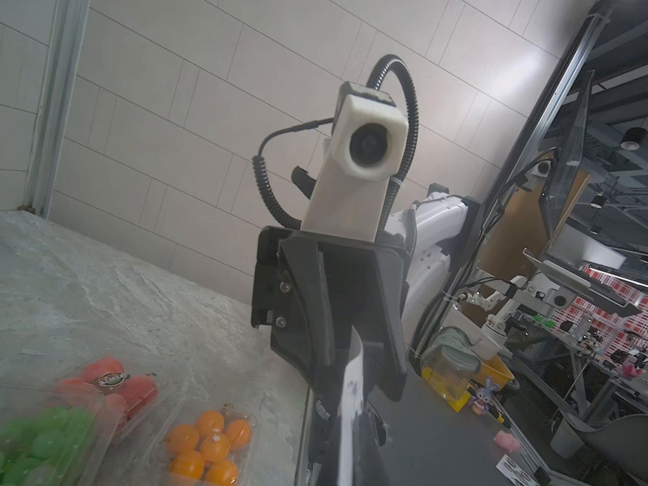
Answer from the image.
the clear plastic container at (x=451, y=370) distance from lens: 0.663 meters
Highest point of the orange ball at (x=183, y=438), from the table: 0.026 meters
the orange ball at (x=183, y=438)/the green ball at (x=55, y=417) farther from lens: the orange ball
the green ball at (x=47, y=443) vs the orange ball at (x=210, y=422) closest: the green ball
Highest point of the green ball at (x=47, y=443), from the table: 0.079 meters
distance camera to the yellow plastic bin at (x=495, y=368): 0.905 meters
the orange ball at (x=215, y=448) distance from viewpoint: 0.306 meters
